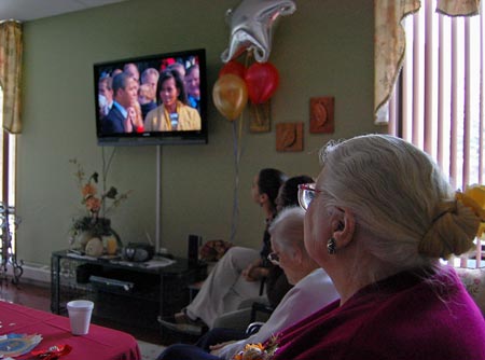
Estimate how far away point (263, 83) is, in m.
3.170
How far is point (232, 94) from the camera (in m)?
3.135
